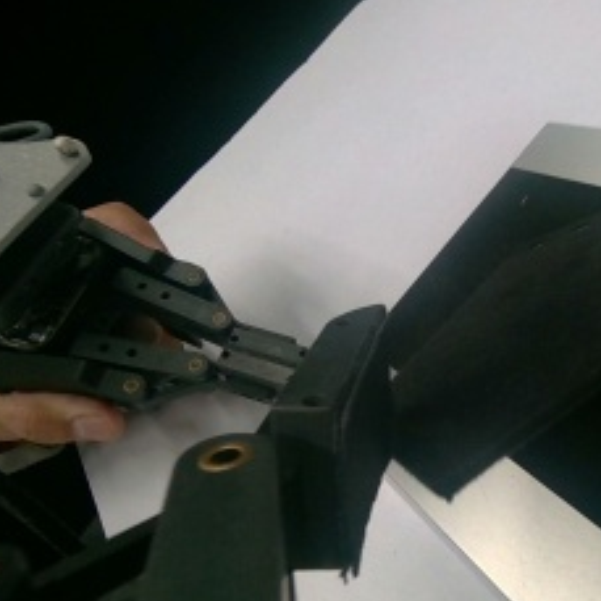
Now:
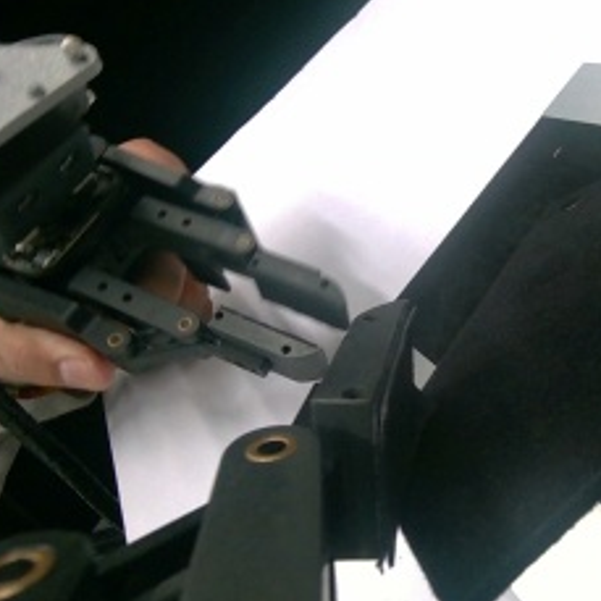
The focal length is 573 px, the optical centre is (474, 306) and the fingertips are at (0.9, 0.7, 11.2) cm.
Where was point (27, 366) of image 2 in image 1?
[39, 429]
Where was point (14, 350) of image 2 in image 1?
[20, 417]
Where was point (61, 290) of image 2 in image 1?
[65, 355]
